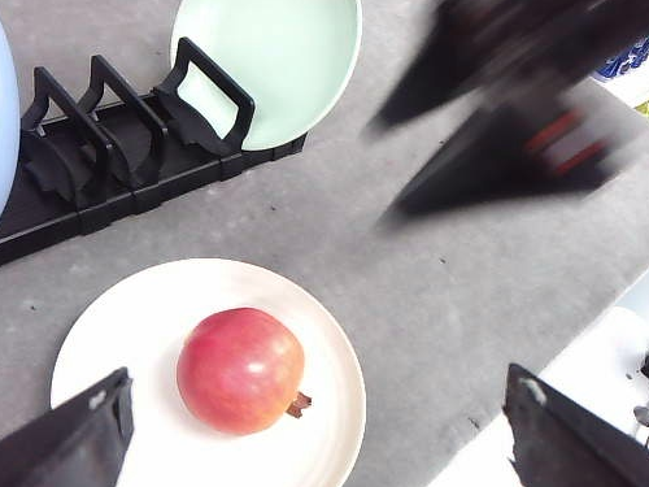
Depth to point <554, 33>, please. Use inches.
I'd say 9.2 inches.
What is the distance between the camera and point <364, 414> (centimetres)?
Its depth is about 40.9 centimetres.
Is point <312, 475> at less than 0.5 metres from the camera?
yes
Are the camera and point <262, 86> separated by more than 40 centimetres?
yes
